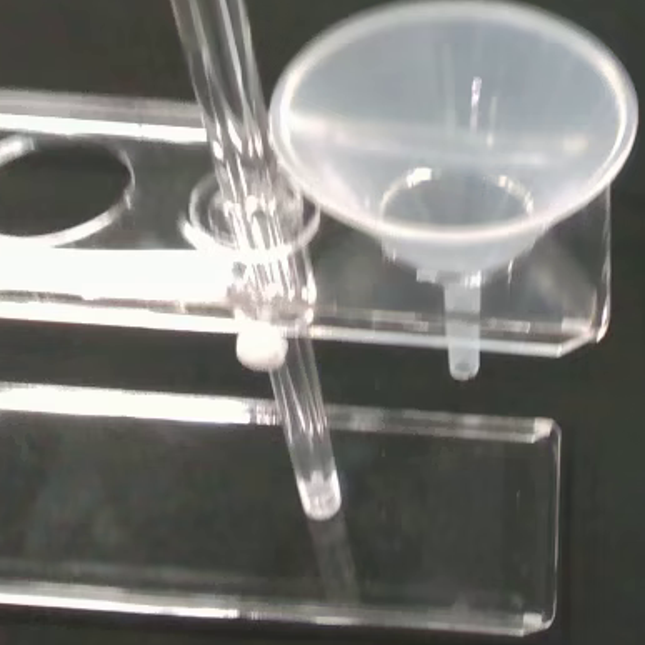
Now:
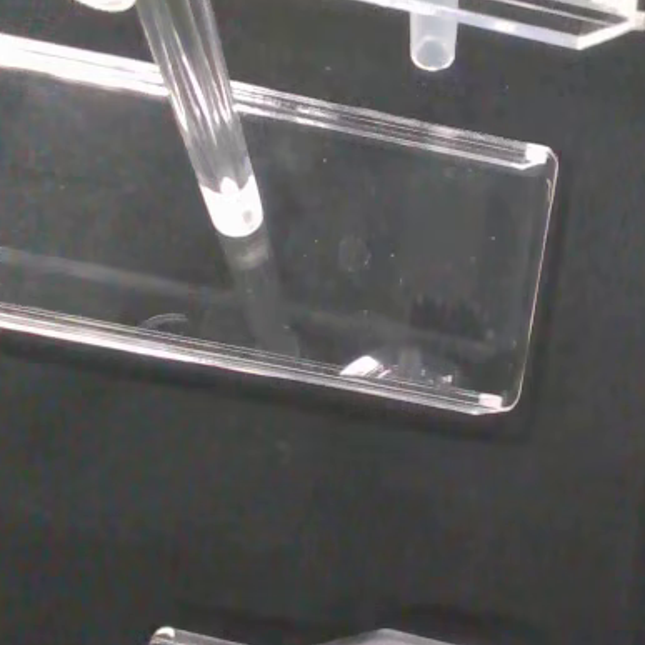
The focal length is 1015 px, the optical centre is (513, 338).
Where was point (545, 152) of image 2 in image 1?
[549, 424]
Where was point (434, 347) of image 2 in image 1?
[481, 584]
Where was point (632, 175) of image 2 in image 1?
[617, 431]
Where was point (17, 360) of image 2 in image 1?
[162, 639]
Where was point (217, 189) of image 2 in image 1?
[309, 483]
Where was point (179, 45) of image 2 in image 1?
[291, 386]
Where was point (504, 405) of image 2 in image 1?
[544, 621]
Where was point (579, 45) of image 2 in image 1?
[558, 354]
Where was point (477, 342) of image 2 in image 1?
[515, 576]
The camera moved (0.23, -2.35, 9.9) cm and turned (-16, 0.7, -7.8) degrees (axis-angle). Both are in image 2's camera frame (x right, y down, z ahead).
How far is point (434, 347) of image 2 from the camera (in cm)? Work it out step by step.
Same point in image 1: (481, 584)
Lens distortion: small
With the camera's turn undone = (481, 584) rotated by (16, -0.7, 7.8) degrees = (456, 290)
Shift in y = 290 − 347 = -57 px
Pixels from centre = 290 − 338 = -48 px
Depth = (focal length × move down − pixels from centre × move ahead) / shift = (1015 × (-2.35) − (-48) × 9.9) / (-57) = (-2385.25 − (-475.2)) / (-57) = -1910.05 / (-57) = 33.5 cm
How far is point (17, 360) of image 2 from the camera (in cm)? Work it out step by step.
Same point in image 1: (162, 639)
Lens distortion: too large to triangulate
Depth ≈ 31.1 cm
